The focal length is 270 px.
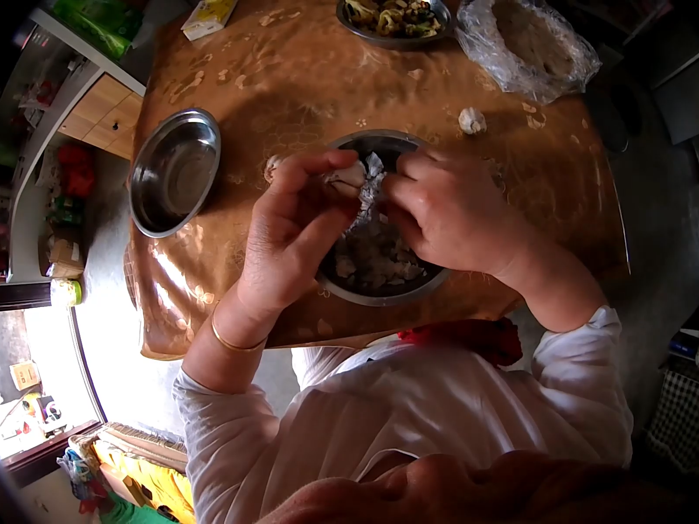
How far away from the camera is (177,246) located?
1.098ft

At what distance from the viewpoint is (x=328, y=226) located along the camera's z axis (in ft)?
0.596

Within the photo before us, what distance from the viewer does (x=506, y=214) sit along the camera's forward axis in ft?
0.584

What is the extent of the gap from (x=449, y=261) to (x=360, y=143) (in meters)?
0.168

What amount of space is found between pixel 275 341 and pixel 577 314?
0.347 m

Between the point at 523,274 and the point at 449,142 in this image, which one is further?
the point at 449,142

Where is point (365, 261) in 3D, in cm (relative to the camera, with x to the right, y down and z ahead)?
(1.6, 0.0, 26.4)

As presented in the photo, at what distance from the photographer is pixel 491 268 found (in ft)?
0.624

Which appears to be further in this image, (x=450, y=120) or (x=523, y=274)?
(x=450, y=120)

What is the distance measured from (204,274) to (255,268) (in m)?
0.194

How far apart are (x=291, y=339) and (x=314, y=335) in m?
0.030

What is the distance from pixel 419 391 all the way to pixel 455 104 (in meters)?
0.358

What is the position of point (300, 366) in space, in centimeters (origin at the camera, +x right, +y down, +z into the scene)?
(-11.1, 23.3, 56.1)

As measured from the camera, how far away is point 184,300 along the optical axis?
32.9 centimetres

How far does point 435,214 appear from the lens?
0.179 metres

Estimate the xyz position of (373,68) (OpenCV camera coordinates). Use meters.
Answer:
(0.030, -0.262, 0.295)

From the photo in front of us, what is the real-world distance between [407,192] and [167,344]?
405 mm

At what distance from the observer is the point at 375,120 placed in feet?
0.978

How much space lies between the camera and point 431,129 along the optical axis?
0.949 feet

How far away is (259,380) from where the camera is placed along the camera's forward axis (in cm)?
103.7
